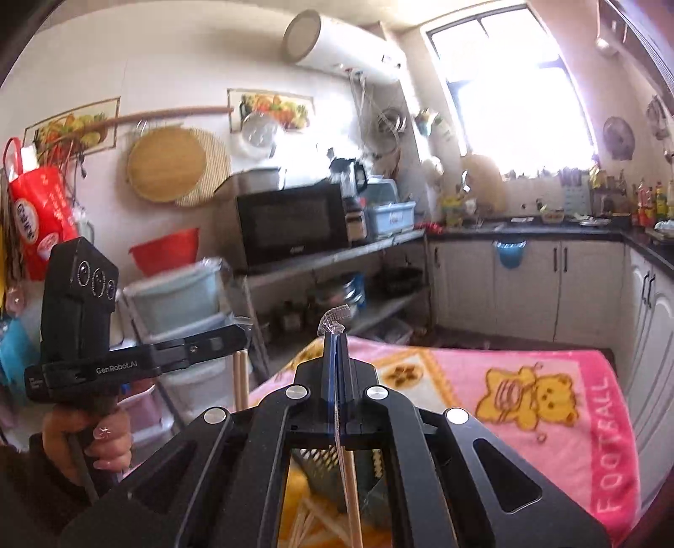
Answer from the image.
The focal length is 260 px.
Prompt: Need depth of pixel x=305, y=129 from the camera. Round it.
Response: 5 ft

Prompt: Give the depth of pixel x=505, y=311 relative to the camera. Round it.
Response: 4 ft

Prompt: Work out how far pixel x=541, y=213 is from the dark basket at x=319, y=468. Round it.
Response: 6 ft

